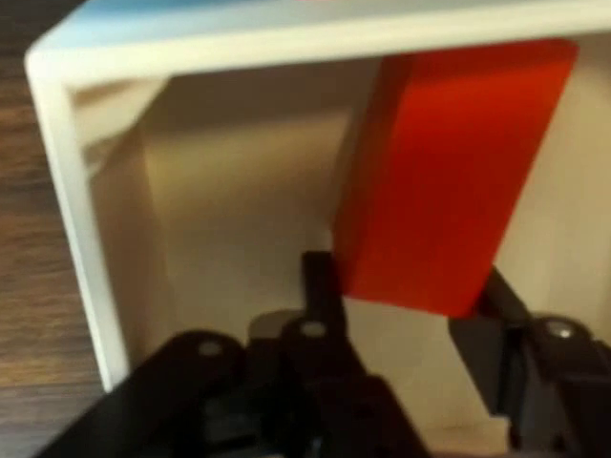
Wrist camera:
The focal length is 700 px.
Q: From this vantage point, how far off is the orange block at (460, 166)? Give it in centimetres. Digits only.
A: 13.6
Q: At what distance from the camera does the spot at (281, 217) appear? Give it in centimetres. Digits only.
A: 17.1
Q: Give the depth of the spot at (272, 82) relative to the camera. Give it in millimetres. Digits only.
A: 157
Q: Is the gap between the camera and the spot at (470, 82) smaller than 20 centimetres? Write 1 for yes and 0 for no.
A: 1
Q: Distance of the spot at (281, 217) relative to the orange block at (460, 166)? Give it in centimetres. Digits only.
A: 5.1
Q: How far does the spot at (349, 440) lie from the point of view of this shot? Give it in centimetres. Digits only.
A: 9.0
